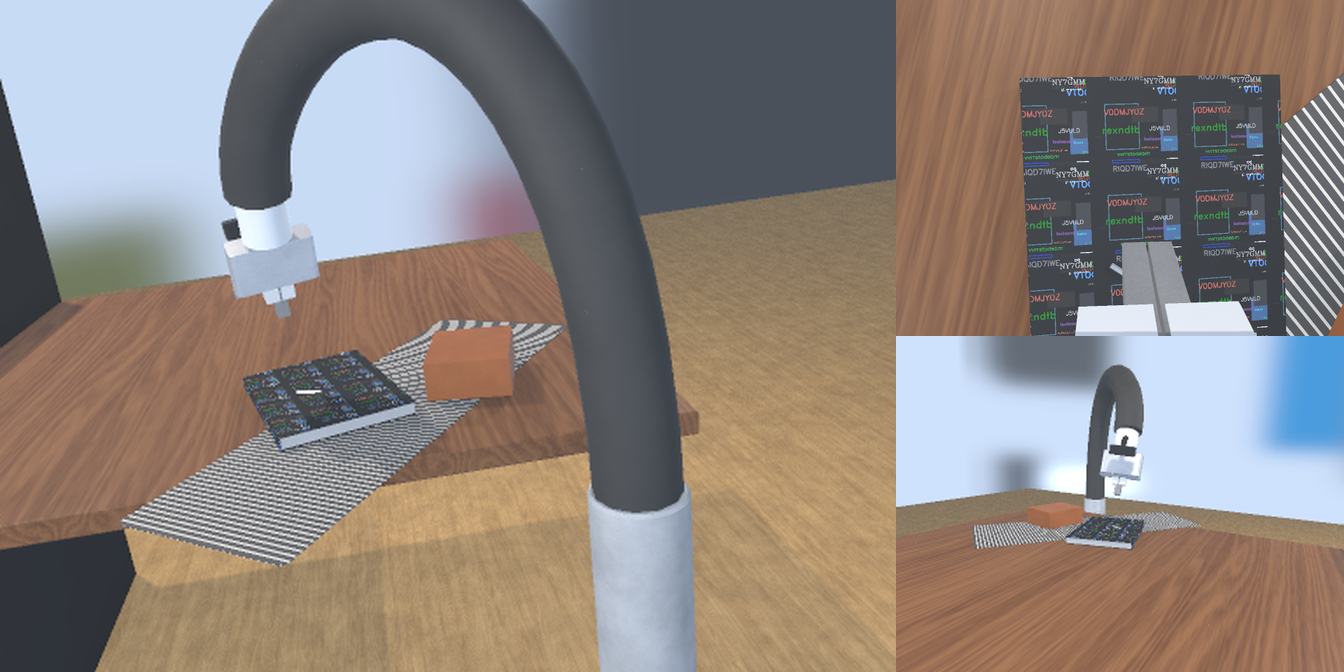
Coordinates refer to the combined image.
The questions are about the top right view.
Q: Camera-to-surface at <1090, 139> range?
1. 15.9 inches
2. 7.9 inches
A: 2
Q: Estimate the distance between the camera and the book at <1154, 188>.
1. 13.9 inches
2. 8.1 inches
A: 2
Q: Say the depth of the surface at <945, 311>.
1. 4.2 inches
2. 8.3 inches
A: 2
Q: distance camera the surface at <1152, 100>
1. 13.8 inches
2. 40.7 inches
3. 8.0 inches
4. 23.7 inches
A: 3
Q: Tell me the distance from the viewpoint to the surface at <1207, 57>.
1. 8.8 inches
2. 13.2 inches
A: 1
